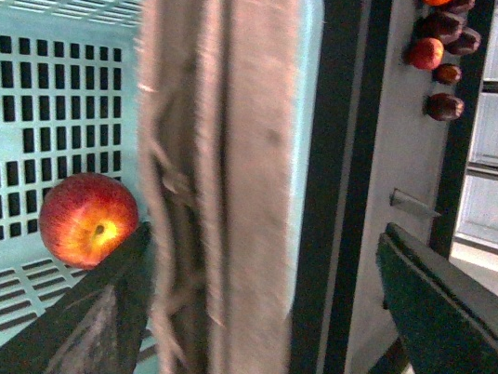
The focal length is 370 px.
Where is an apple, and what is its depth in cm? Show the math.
Position in the image: (88, 213)
Opposite edges: (49, 250), (121, 183)
Span in the image = sqrt((121 - 49)^2 + (250 - 183)^2) = 98 px
True span ≈ 7.8 cm
Distance from the camera = focal length * true span / span in the image = 370 * 7.8 / 98 = 29.4 cm
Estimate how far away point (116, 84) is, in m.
0.356
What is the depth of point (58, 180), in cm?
33.4
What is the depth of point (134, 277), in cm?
8.1
